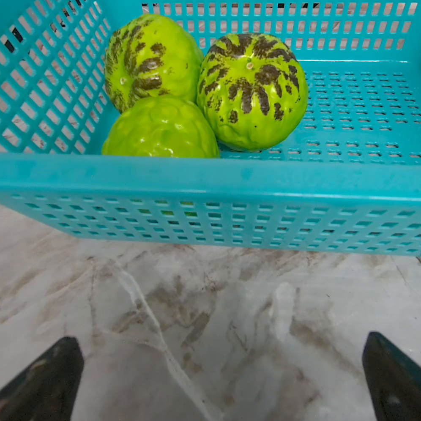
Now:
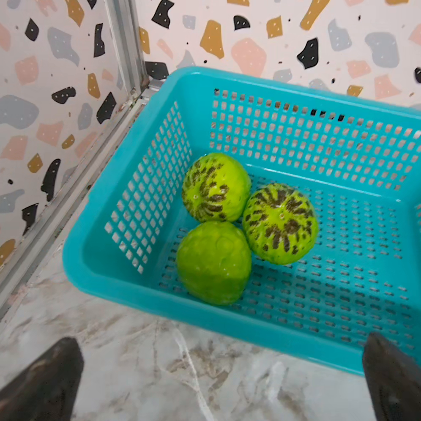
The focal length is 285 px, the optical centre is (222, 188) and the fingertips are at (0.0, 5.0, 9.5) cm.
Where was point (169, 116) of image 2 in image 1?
out of view
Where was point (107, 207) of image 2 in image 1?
out of view
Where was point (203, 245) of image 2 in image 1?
[132, 122]
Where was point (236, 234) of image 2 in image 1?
[184, 103]
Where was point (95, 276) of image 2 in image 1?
out of view
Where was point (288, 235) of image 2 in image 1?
[264, 88]
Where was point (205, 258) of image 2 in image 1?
[135, 137]
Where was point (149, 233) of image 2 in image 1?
[63, 147]
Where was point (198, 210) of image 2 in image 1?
[130, 100]
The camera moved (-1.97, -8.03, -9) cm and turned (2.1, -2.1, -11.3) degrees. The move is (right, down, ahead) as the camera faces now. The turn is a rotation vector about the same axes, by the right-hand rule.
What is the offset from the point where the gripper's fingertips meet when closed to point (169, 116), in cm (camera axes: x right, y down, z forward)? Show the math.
Match in image 1: out of view, so can't triangulate
Depth by eye ≈ 30.4 cm
Right of the camera ≈ -5.6 cm
Down from the camera ≈ -7.2 cm
From the fingertips = (right, down, depth) − fingertips = (-5.6, -7.2, 30.4) − (0.0, 5.0, 9.5) = (-5.6, -12.2, 20.9) cm
Would closing now pinch that exact spot? no
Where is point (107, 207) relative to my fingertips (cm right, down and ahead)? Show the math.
Match in image 1: out of view, so can't triangulate
Depth by eye ≈ 22.4 cm
Right of the camera = (x − centre x) × depth / focal length = (107 − 222) × 22.4 / 285 = -9.0 cm
Down from the camera = (y − centre y) × depth / focal length = (207 − 188) × 22.4 / 285 = 1.5 cm
From the fingertips = (right, down, depth) − fingertips = (-9.0, 1.5, 22.4) − (0.0, 5.0, 9.5) = (-9.0, -3.5, 12.9) cm
Would closing now pinch that exact spot? no
